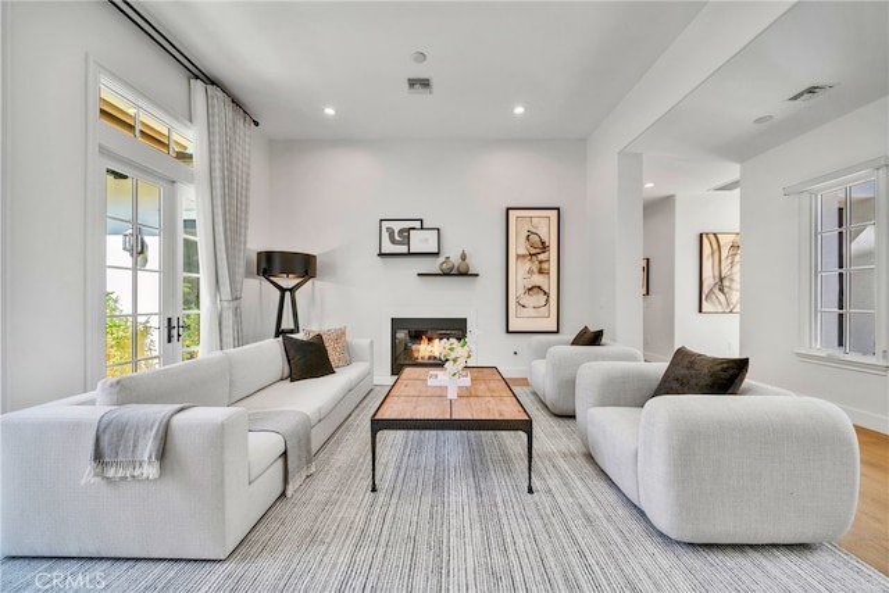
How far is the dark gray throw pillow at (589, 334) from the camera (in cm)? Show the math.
Endpoints: (572, 339), (602, 339)
Physical span: about 30.5 cm
Span in the image = 602 - 572 = 30 px
Focal length: about 360 px
Depth = focal length * physical span / span in the image = 360 * 30.5 / 30 = 366.0 cm
